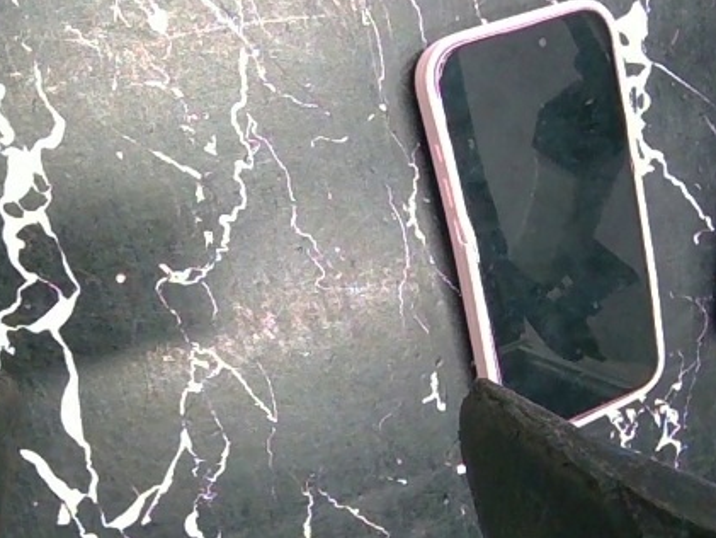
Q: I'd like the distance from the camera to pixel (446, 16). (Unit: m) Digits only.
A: 0.262
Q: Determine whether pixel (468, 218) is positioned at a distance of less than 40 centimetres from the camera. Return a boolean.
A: true
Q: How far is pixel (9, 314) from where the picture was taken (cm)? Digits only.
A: 21.9
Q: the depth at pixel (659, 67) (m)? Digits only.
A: 0.299
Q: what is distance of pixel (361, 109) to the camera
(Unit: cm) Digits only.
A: 25.5
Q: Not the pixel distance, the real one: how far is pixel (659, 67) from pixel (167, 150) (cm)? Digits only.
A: 18.9
